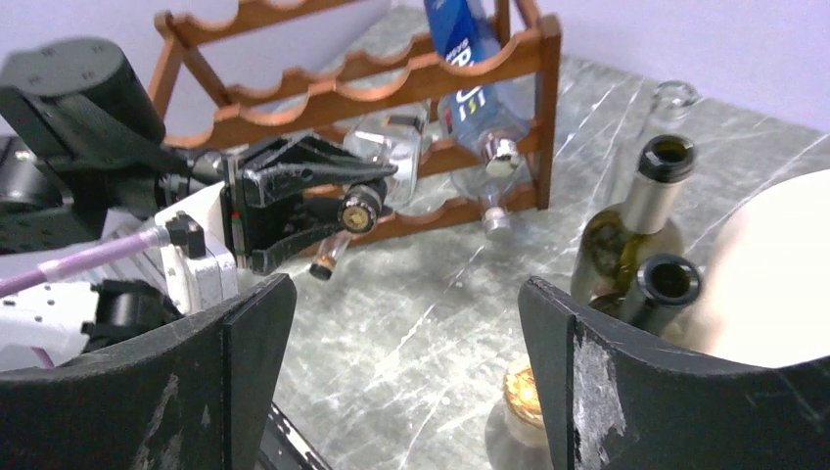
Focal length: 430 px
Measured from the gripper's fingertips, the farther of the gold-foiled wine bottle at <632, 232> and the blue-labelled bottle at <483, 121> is the blue-labelled bottle.
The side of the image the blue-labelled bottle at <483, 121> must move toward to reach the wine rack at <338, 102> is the left.
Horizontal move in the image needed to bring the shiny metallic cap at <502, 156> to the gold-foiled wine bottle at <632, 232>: right.
